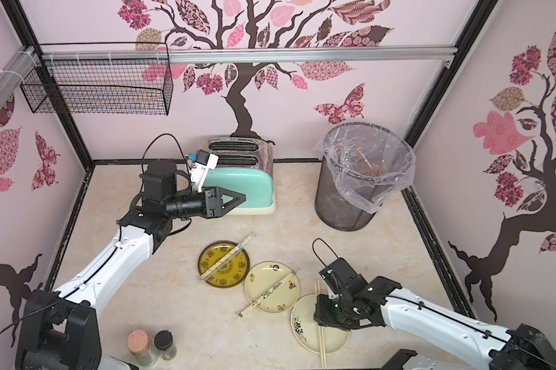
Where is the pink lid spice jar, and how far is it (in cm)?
(138, 340), 72.9 cm
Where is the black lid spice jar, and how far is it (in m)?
(163, 342), 0.733 m
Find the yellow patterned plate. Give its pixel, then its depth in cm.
(233, 273), 95.0 cm
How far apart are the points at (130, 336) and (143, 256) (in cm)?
26.5
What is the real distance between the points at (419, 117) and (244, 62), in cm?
62.5
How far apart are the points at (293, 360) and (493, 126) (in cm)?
78.2
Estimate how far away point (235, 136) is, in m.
1.195
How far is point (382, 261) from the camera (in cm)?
97.8
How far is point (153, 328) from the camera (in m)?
0.853
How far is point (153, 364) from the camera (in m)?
0.809
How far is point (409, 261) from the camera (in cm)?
98.0
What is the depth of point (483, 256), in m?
0.888
